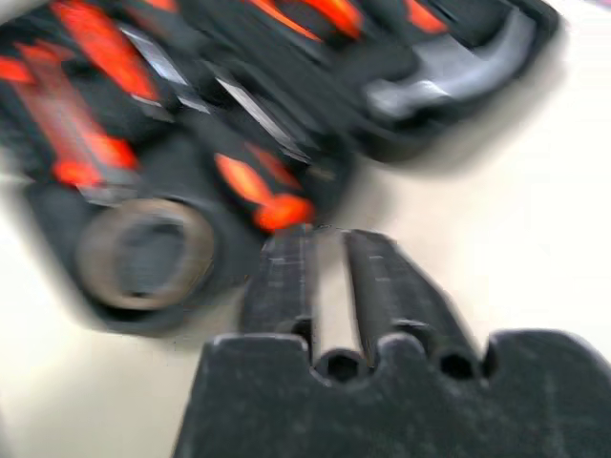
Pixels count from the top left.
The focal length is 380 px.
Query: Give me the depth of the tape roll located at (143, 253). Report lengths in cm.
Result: ~16.9 cm.
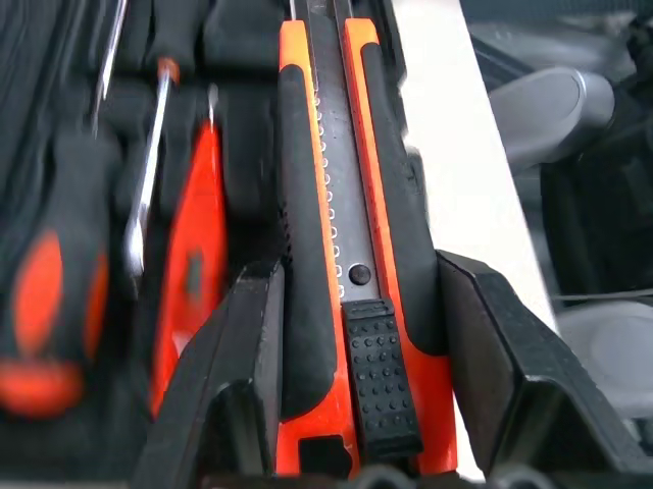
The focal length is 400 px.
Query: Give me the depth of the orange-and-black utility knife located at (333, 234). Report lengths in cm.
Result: ~10.0 cm.
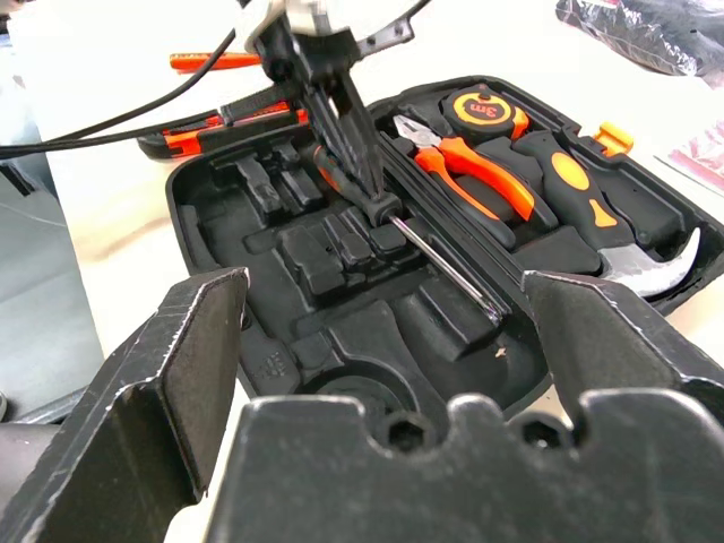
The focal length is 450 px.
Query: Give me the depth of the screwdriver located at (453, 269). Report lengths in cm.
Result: ~24.8 cm.
